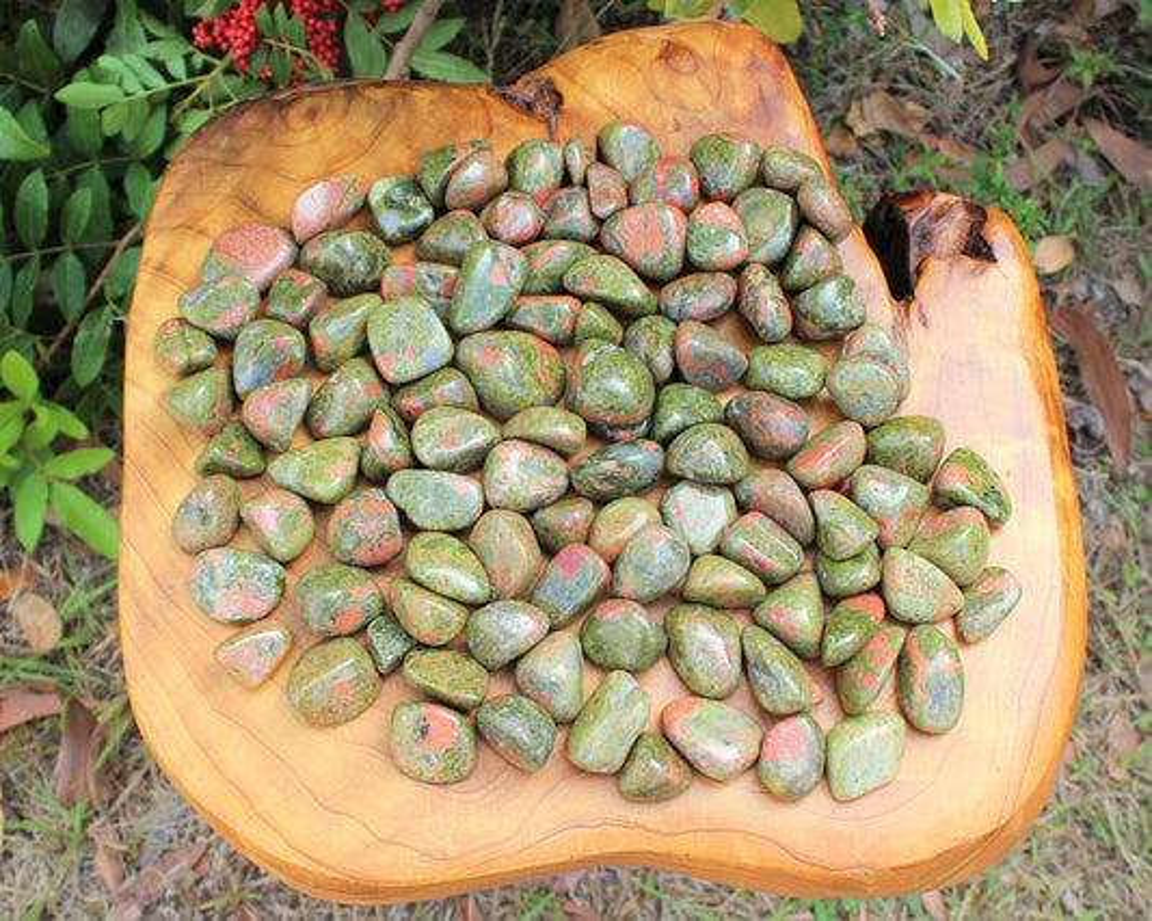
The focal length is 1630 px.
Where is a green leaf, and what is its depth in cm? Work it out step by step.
Location: (29, 506)
Edges: (29, 468), (29, 550)
Size in the image = 550 - 468 = 82 px
Actual size ~ 2.4 cm
Depth = focal length * actual size / size in the image = 1630 * 2.4 / 82 = 47.7 cm
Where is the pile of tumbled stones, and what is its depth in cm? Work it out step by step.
Location: (565, 511)
Edges: (156, 336), (1012, 602)
Size in the image = sqrt((1012 - 156)**2 + (602 - 336)**2) = 896 px
Actual size ~ 23.5 cm
Depth = focal length * actual size / size in the image = 1630 * 23.5 / 896 = 42.8 cm
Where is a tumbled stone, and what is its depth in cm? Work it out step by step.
Location: (511, 370)
Edges: (457, 353), (563, 388)
Size in the image = sqrt((563 - 457)**2 + (388 - 353)**2) = 112 px
Actual size ~ 3.0 cm
Depth = focal length * actual size / size in the image = 1630 * 3.0 / 112 = 43.7 cm
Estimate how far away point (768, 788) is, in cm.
40.2
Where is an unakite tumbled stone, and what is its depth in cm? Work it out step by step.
Location: (608, 725)
Edges: (586, 770), (632, 677)
Size in the image = sqrt((632 - 586)**2 + (770 - 677)**2) = 104 px
Actual size ~ 2.5 cm
Depth = focal length * actual size / size in the image = 1630 * 2.5 / 104 = 39.2 cm
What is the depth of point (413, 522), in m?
0.423
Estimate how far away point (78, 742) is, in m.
0.552
